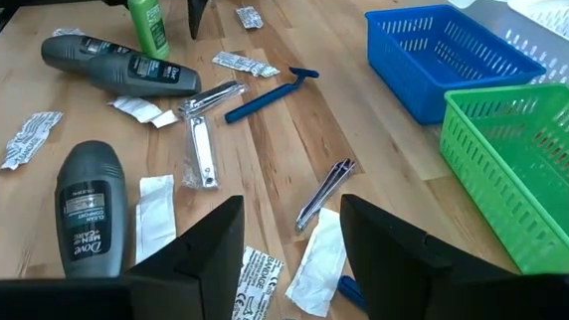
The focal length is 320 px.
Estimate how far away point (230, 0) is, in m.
0.534
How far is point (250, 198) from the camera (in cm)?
26.1
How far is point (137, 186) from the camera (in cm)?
26.8
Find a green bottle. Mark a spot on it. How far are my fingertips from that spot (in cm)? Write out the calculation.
Where the fingertips would meet: at (298, 205), depth ≈ 10.9 cm
Green bottle: at (144, 7), depth ≈ 35.1 cm
Forward = object depth - fingertip depth = 35.1 - 10.9 = 24.2 cm
Right of the fingertips ≈ -14.5 cm
Down from the fingertips ≈ -17.6 cm
Straight-line distance = sqrt(forward^2 + right^2 + down^2) = sqrt(24.2^2 + (-14.5)^2 + (-17.6)^2) = 33.3 cm
